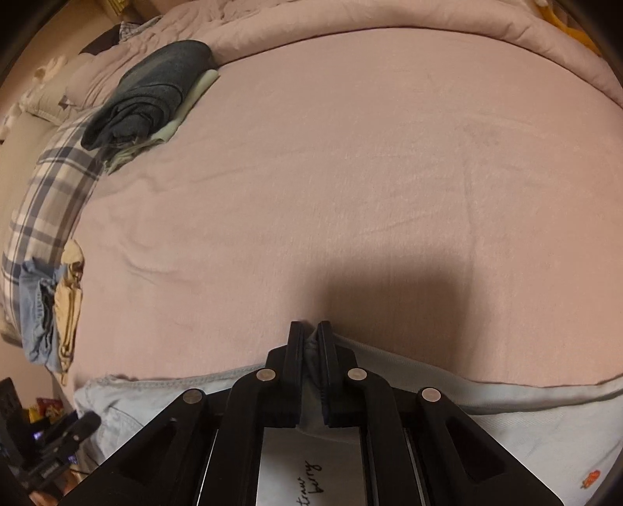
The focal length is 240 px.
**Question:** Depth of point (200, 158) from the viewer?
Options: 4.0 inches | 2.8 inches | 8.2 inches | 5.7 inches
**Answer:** 8.2 inches

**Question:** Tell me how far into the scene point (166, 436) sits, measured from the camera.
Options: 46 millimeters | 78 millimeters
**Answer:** 46 millimeters

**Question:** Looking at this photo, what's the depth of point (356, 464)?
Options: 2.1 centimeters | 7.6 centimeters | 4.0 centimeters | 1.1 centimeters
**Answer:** 7.6 centimeters

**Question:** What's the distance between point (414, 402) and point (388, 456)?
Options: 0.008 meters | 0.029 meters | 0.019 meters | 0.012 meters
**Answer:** 0.029 meters

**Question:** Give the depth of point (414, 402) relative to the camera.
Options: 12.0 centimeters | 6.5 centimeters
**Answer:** 6.5 centimeters

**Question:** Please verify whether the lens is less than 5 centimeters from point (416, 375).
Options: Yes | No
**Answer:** No

